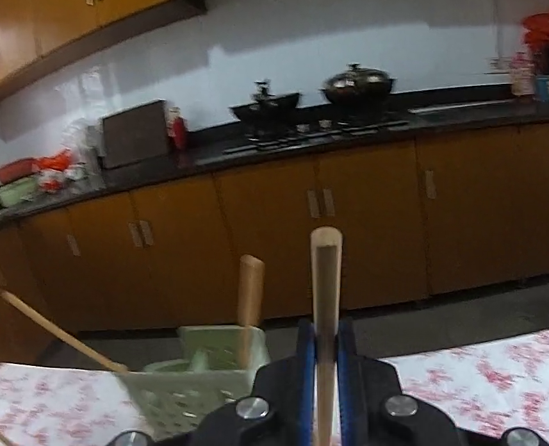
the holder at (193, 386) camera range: 0.3 meters.
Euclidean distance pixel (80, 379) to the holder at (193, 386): 0.4 meters.
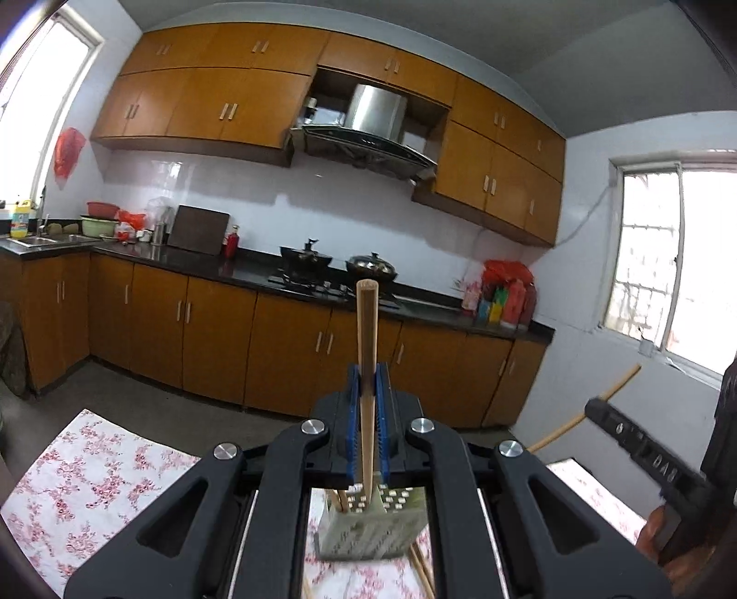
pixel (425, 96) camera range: 1.5 meters.
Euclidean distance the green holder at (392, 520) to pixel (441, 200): 1.8 meters.
